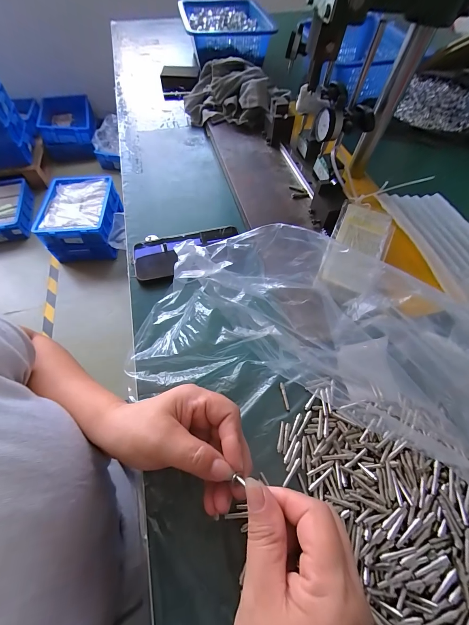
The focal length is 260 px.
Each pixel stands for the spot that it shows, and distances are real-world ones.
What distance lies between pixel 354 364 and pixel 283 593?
0.701 feet

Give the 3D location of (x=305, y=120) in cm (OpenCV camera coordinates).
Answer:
(11.4, -31.1, 42.4)

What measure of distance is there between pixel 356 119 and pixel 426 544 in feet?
1.587

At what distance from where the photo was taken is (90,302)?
1271 mm

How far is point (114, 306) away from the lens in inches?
49.06

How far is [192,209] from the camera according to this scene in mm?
452

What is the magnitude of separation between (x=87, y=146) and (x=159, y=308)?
2187 mm

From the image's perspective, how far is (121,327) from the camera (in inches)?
48.36

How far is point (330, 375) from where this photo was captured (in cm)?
30.3

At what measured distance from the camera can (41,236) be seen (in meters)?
1.236

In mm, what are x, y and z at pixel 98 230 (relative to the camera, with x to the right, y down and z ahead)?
(-633, -379, 1219)

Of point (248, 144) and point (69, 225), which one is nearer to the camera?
point (248, 144)

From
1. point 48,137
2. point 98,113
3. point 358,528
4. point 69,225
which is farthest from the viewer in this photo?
point 98,113

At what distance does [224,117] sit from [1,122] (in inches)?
68.91

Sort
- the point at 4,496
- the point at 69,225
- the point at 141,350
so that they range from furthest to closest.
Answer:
1. the point at 69,225
2. the point at 141,350
3. the point at 4,496

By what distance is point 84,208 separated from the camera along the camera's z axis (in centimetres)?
130.7

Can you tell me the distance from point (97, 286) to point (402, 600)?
55.90 inches

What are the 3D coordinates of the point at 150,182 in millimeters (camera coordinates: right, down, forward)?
(-158, -244, 493)

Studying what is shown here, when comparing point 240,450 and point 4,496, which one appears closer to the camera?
point 4,496

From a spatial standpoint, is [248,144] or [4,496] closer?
[4,496]

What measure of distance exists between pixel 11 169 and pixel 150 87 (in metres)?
1.318

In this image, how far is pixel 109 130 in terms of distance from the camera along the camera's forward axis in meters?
1.712

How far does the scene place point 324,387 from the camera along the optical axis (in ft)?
0.972
